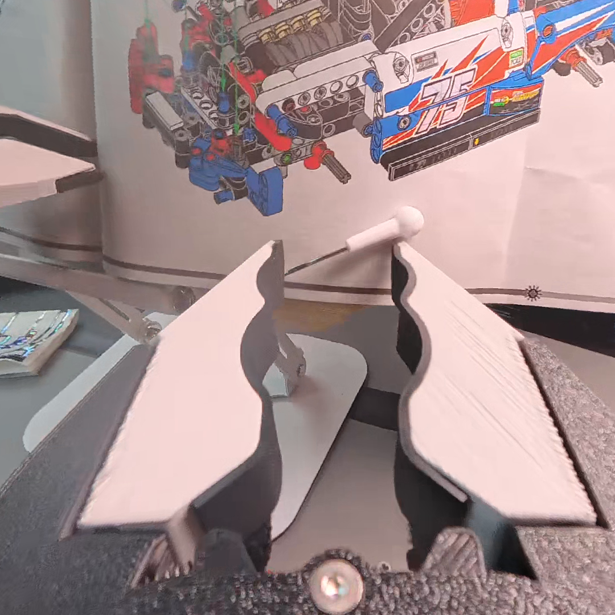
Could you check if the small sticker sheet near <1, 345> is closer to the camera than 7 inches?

No.

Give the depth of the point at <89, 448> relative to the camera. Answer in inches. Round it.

3 inches.

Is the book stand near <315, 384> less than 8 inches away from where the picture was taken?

No.

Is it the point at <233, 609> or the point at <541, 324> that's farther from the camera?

The point at <541, 324>.

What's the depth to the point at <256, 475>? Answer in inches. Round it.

3 inches.

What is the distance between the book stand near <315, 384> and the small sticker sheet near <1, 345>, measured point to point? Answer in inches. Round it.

12 inches.

